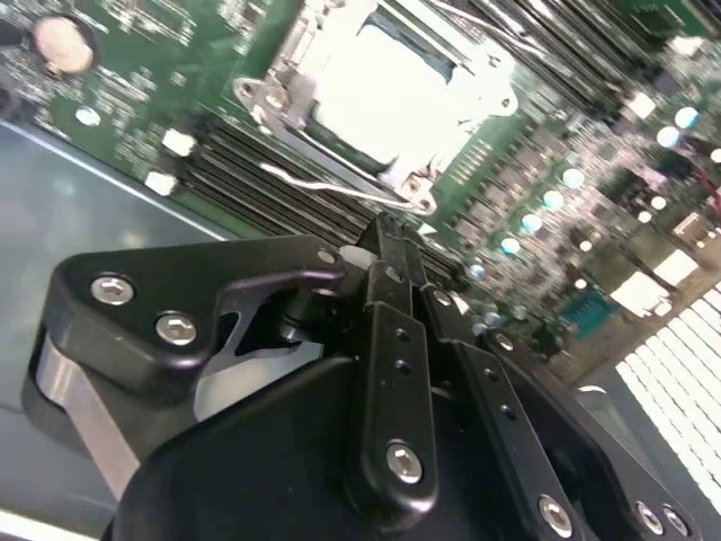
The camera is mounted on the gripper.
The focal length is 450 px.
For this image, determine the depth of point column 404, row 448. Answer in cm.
About 6.5 cm
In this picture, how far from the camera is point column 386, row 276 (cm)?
About 11.7 cm
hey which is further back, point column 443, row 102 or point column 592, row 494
Point column 443, row 102
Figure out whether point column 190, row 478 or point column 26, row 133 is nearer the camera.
Point column 190, row 478
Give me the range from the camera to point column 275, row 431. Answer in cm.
About 6.6 cm
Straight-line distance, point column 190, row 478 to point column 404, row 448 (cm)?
About 2.9 cm
